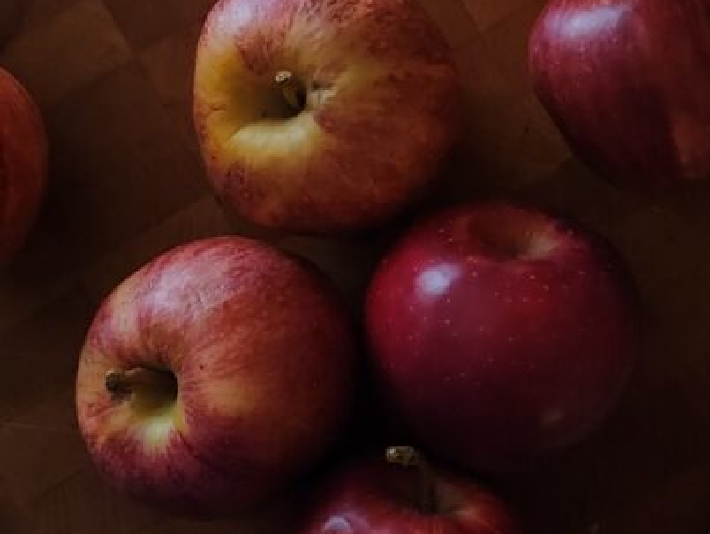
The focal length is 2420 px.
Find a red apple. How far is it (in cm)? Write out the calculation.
Location: (216, 375)
Edge pixels: (106, 474), (324, 278)
Size in pixels = √((324 - 106)² + (474 - 278)²) = 293 px
Actual size ≈ 7.6 cm
Depth = focal length · actual size / size in pixels = 2420 · 7.6 / 293 = 62.8 cm
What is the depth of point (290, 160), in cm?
62.9
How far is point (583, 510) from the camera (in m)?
0.670
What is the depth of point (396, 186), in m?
0.640
